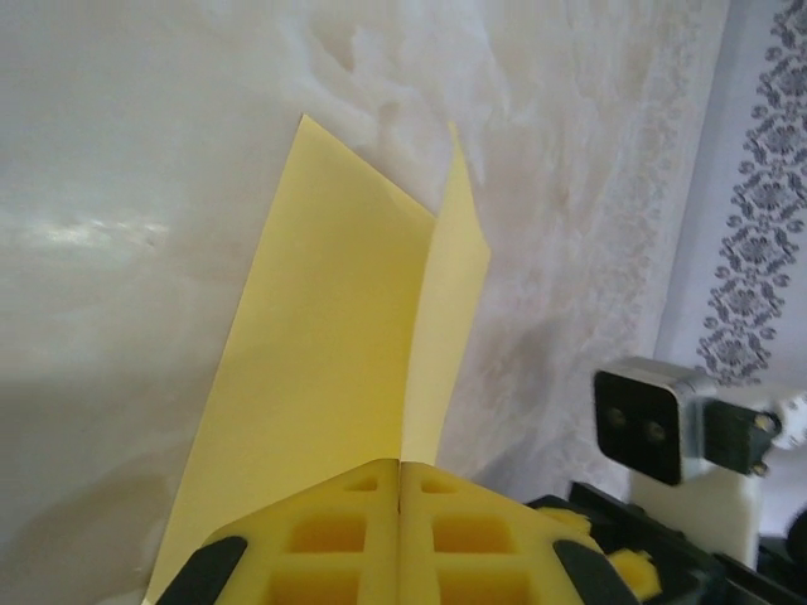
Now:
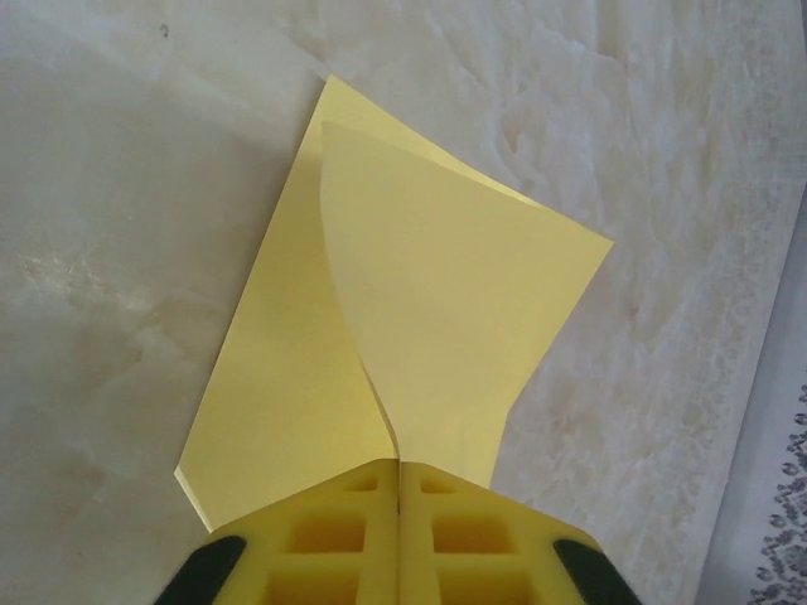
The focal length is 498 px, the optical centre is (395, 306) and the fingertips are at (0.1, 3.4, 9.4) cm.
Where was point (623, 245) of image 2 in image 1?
[543, 125]
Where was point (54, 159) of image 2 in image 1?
out of view
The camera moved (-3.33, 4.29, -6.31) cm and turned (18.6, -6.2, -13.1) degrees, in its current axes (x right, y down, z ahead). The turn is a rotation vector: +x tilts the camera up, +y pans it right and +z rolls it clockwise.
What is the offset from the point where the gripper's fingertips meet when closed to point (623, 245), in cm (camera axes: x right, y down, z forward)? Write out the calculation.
In image 1: (543, 125)
Lens distortion: small
Without the rotation = (543, 125) rotated by (-18.6, 6.2, 13.1) degrees = (614, 332)
Parallax in y = 332 - 245 = 87 px
Pixels from centre = 332 - 306 = 26 px
Depth = (focal length × move down - pixels from centre × move ahead) / parallax = (498 × 4.29 - 26 × (-6.31)) / 87 = (2136.42 - (-164.06)) / 87 = 2300.48 / 87 = 26.4 cm
Right of the camera = (x - centre x) × depth / focal length = (623 - 395) × 26.4 / 498 = 12.1 cm
Down from the camera = (y - centre y) × depth / focal length = (245 - 306) × 26.4 / 498 = -3.2 cm
Offset = (right, down, depth) - fingertips = (12.1, -3.2, 26.4) - (0.1, 3.4, 9.4) = (12.0, -6.6, 17.0) cm
Is that point where the fingertips would close? no
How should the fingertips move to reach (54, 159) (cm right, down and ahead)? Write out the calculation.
In image 1: out of view, so can't triangulate
Depth ≈ 8.9 cm
Right of the camera = (x - centre x) × depth / focal length = (54 - 395) × 8.9 / 498 = -6.1 cm
Down from the camera = (y - centre y) × depth / focal length = (159 - 306) × 8.9 / 498 = -2.6 cm
Offset = (right, down, depth) - fingertips = (-6.1, -2.6, 8.9) - (0.1, 3.4, 9.4) = (-6.2, -6.0, -0.5) cm
Is that point where the fingertips would close? no
